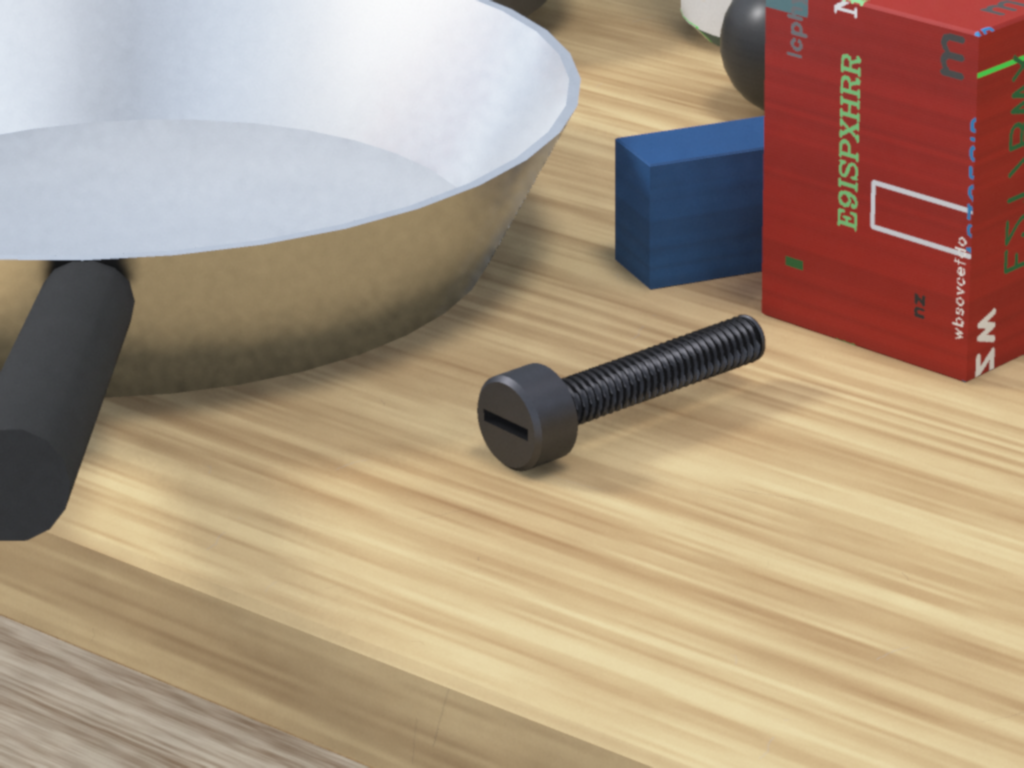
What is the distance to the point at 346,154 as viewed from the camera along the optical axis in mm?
1044

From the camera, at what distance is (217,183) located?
1.024 m

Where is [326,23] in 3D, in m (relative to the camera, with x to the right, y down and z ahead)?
(-0.053, -0.102, 1.065)

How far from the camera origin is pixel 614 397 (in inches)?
34.20

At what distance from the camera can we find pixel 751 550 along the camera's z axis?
0.820 m

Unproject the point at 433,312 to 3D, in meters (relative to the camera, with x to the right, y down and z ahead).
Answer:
(-0.020, -0.018, 0.939)

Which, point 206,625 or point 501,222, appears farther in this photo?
point 501,222

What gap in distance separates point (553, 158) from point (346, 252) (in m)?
0.176

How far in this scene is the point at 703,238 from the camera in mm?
959

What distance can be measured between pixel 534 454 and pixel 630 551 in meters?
0.042

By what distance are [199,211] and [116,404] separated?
0.119m

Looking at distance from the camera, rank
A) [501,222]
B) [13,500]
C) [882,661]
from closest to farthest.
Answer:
[13,500]
[882,661]
[501,222]

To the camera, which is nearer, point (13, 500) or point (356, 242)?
point (13, 500)

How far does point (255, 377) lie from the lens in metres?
0.908

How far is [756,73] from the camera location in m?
1.059

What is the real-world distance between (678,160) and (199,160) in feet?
0.520

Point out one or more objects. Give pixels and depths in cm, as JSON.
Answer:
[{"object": "bolt", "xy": [554, 408], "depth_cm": 85.0}]

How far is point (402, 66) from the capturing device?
1.049 meters
